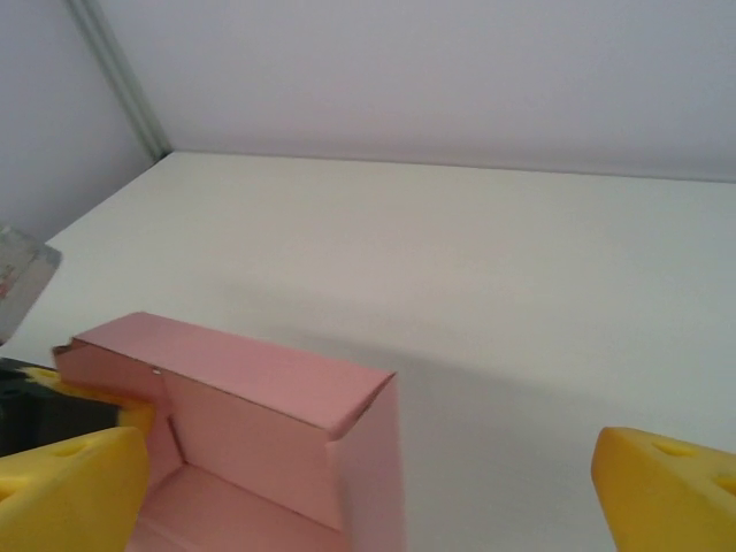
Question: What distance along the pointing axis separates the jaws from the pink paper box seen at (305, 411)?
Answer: roughly 4.6 cm

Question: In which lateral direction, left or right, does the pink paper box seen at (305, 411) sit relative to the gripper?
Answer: left

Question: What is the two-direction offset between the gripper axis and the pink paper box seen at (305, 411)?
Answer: 2.3 cm left and 3.4 cm down

